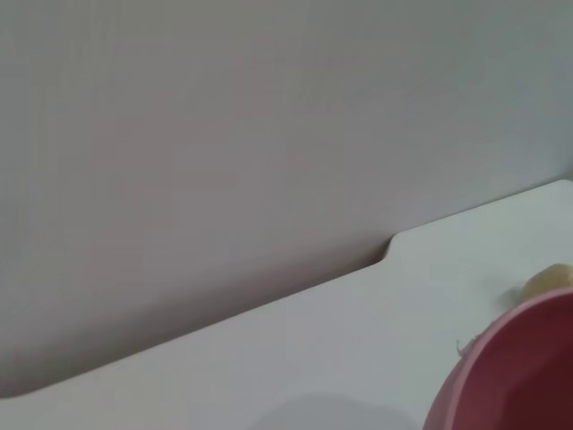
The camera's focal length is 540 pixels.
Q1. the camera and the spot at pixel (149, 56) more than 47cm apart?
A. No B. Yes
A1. A. No

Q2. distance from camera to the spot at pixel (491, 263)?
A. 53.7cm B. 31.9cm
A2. A. 53.7cm

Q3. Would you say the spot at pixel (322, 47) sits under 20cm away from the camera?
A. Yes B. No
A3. B. No

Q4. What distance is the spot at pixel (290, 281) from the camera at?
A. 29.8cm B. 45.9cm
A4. B. 45.9cm

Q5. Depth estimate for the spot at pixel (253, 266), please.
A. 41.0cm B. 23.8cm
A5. A. 41.0cm

